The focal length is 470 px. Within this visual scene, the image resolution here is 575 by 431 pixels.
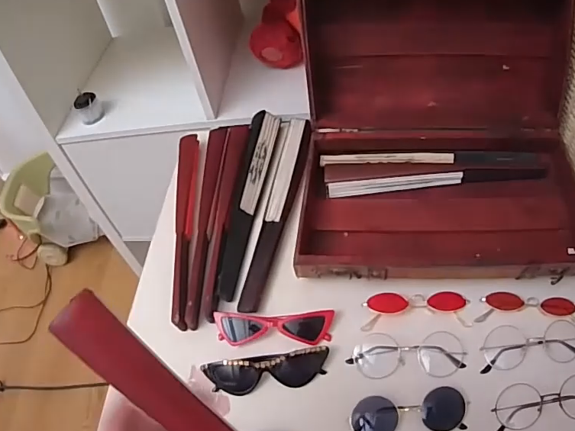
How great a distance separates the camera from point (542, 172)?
1.992 feet

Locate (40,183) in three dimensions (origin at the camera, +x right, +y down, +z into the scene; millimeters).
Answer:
(-874, -103, 1490)

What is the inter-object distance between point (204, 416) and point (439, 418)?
0.333 m

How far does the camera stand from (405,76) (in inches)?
26.19

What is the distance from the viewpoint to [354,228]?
23.95 inches

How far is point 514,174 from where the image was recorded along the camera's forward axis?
0.615m

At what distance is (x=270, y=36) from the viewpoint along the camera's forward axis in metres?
0.788

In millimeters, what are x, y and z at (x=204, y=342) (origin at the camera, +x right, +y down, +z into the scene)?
(-98, 154, 543)

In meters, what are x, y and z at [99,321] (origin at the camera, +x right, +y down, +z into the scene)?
(-0.093, 0.054, 0.216)

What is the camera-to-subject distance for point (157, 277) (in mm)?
604

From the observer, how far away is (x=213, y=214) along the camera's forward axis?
0.632 m

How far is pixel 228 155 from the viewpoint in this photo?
0.695m

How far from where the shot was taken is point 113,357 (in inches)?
8.42
